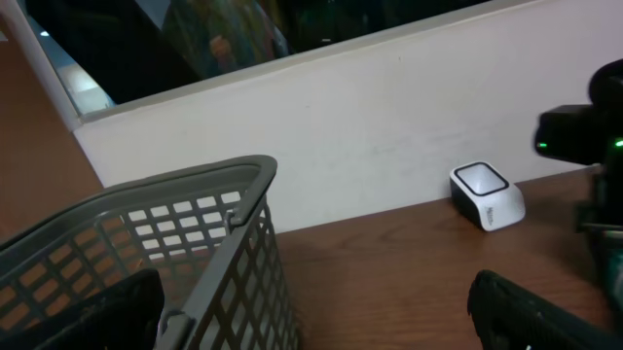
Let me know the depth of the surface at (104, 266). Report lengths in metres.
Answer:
~0.416 m
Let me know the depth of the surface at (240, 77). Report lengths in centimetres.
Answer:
~62.4 cm
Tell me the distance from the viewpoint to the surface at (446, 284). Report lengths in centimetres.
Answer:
~47.4 cm
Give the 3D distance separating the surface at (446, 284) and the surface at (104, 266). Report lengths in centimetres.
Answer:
~48.3 cm
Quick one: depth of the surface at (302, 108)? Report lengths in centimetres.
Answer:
~62.7 cm
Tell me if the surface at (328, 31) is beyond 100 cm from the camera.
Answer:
no
